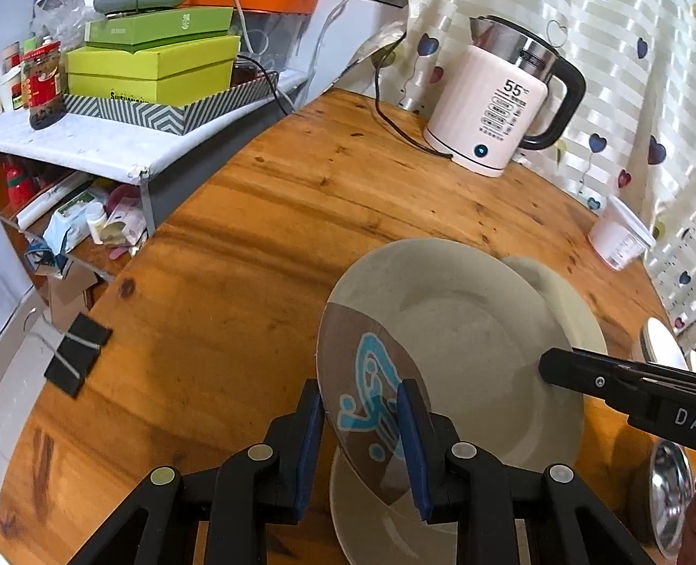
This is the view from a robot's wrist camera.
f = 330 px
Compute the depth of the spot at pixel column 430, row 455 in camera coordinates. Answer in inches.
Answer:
2.9
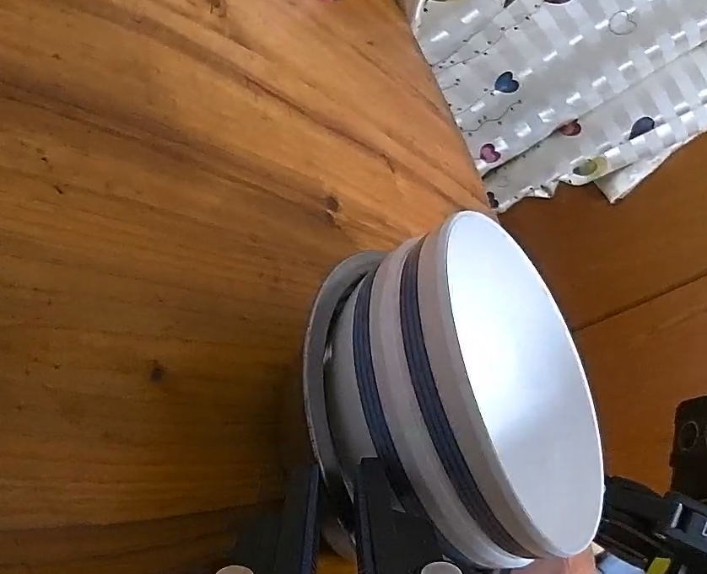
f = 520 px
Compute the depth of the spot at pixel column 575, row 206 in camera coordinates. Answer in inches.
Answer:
41.0
